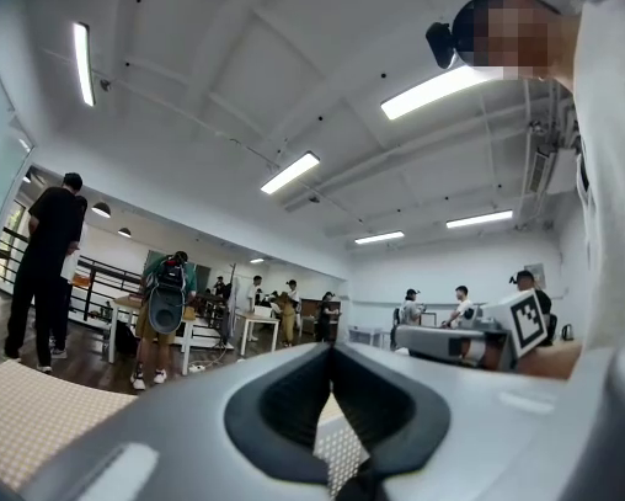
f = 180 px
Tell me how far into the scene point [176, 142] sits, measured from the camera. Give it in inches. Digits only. 111.2
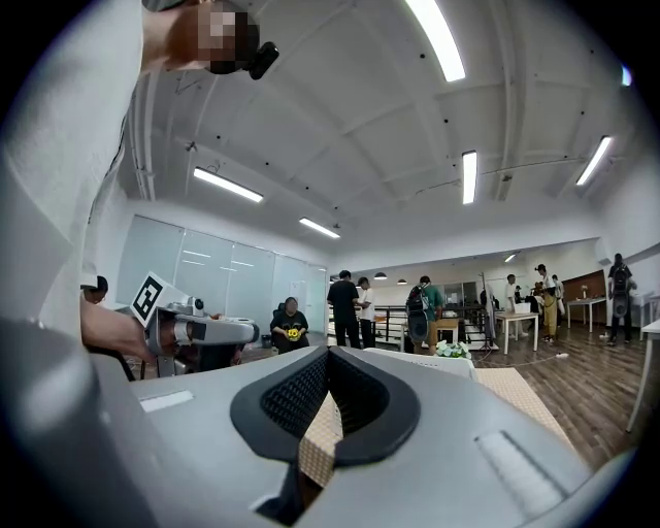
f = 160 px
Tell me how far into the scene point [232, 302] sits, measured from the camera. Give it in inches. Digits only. 112.0
